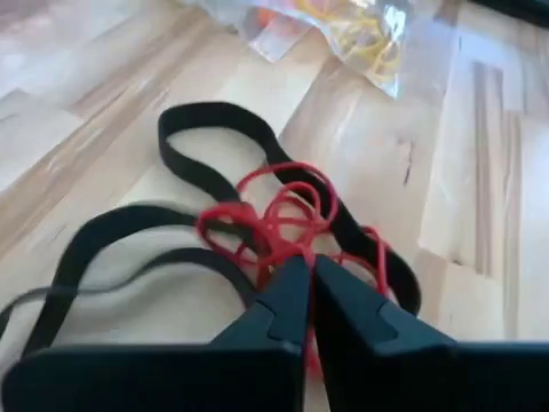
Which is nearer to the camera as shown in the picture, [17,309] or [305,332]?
[305,332]

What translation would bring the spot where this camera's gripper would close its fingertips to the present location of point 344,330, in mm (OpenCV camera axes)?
(2, 3, -40)

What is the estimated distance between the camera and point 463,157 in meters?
0.228

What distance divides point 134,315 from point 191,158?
0.082m

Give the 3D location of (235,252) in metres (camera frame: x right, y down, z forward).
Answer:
(-0.017, 0.020, 0.159)

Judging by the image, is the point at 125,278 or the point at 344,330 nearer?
the point at 344,330

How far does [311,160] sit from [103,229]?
109 millimetres

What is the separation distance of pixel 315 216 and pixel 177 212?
63mm

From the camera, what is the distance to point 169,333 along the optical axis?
136 millimetres

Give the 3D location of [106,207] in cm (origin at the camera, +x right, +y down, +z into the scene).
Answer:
(-7.4, 0.1, 16.3)

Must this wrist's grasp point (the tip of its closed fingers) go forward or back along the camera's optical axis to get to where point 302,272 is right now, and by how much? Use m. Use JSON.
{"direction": "back", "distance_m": 0.020}

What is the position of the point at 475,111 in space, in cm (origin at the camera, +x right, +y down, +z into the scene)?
(14.2, -6.7, 26.0)

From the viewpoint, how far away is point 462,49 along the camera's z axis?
31.3 cm

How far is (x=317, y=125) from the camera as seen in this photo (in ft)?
0.722

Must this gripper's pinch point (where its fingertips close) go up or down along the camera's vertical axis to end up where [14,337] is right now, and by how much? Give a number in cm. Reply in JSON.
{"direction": "down", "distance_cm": 2.5}

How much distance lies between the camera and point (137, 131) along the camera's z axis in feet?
0.631

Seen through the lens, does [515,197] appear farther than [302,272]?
Yes

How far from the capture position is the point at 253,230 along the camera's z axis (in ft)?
0.515

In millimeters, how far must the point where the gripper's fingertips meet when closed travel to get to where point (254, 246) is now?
52

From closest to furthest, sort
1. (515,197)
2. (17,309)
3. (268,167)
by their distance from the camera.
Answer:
(17,309) < (268,167) < (515,197)

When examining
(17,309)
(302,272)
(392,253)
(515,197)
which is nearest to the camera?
(302,272)

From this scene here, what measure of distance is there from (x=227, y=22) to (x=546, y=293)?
0.259 m

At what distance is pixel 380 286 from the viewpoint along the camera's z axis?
15.3 centimetres

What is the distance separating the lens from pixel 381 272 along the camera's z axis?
0.153 meters

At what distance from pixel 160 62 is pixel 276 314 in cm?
20.7

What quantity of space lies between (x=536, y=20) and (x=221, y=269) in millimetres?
421

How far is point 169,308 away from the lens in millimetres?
141
